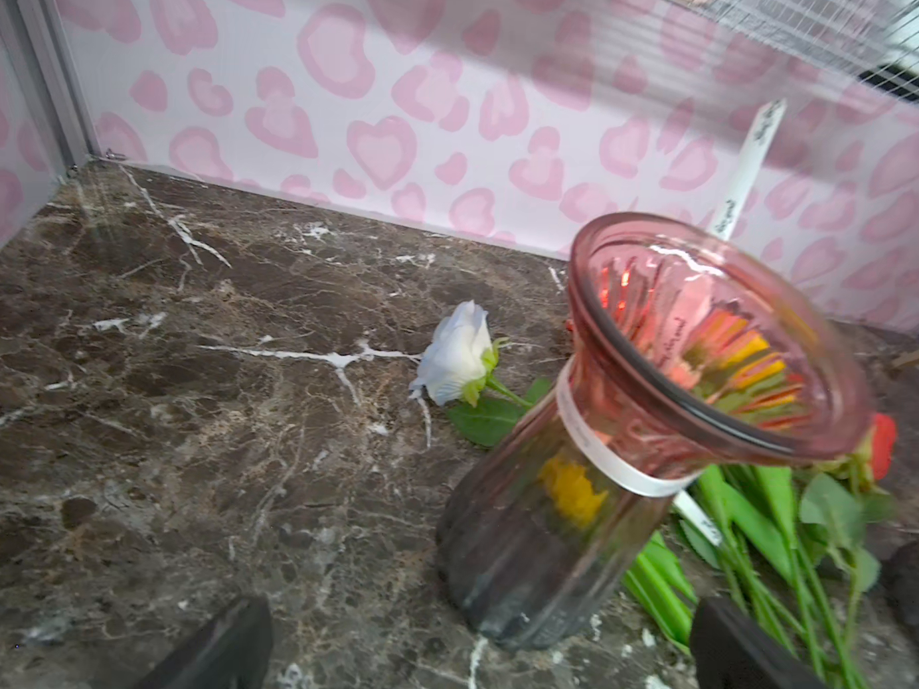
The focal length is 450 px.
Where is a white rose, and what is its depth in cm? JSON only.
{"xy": [461, 358], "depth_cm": 31.7}
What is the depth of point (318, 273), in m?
0.41
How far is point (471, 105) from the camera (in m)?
0.45
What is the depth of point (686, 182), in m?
0.53
